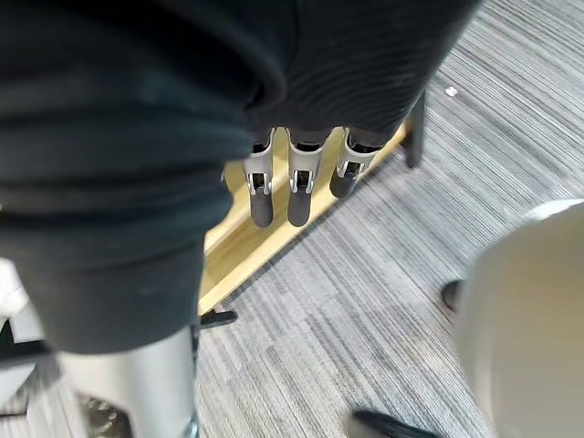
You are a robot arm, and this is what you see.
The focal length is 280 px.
> Depth to pixel (559,64), please. I need it in mm.
462 mm
> Estimate how far from the lens pixel (506,32) is. I need it in mm.
504 mm
> Give the depth of pixel (331,247) relative to the camera. I need it in mm.
587 mm
> Which sits closer to the camera, pixel (425,208) or pixel (367,148), in this frame?
Pixel (367,148)
> How far is pixel (331,247) away from pixel (457,191) (mm)?
256 mm
> Hey, which is nearer the camera, pixel (236,318) or pixel (457,191)?
Pixel (457,191)
> How far do you reckon pixel (236,318) is from pixel (506,32) (mm)?
801 mm
